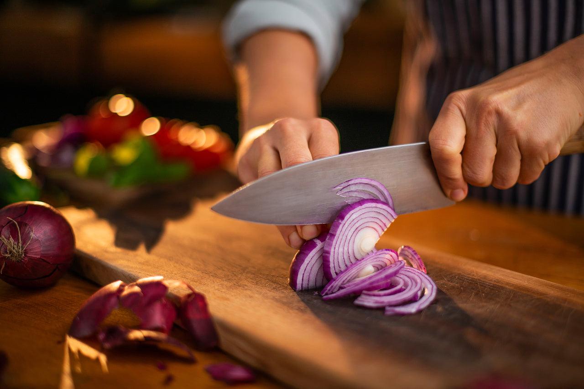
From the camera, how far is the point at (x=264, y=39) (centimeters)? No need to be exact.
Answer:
66 centimeters
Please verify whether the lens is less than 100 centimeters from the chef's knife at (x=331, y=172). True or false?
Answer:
true
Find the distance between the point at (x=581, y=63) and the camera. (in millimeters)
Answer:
459 millimeters
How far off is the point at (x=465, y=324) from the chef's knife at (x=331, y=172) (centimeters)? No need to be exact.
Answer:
14 centimeters
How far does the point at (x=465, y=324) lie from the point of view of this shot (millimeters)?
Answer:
407 millimeters
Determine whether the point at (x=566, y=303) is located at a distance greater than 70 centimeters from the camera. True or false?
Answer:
false
